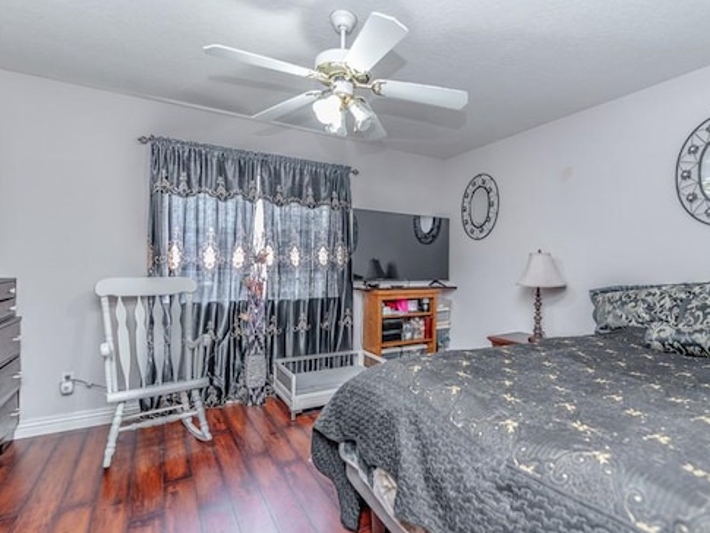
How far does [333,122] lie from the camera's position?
202cm

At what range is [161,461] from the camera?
253 centimetres

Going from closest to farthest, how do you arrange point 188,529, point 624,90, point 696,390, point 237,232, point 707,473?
1. point 707,473
2. point 696,390
3. point 188,529
4. point 624,90
5. point 237,232

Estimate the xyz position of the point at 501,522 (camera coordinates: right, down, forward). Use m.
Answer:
(0.37, 0.64, 0.97)

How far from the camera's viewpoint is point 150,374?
320 cm

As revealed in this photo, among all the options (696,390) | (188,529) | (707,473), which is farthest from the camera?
(188,529)

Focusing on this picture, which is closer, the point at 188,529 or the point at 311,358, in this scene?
the point at 188,529

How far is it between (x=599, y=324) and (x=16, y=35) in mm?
3896

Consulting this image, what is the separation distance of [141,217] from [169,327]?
0.88 m

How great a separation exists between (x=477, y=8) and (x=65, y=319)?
131 inches

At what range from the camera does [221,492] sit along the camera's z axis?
7.14 feet

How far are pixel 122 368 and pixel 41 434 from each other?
0.72 m

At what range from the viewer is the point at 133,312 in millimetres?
3240

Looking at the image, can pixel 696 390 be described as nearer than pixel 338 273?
Yes

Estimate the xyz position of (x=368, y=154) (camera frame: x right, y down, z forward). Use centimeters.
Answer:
(16, -116, 415)

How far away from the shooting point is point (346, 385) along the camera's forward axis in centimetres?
180

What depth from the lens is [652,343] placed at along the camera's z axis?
1.91 meters

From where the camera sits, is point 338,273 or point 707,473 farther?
point 338,273

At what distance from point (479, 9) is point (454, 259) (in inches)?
114

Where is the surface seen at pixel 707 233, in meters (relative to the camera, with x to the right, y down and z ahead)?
(2.18, -0.20, 2.23)

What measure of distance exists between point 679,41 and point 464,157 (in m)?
2.38

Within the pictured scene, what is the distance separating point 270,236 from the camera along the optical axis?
360 centimetres

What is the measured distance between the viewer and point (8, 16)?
228cm
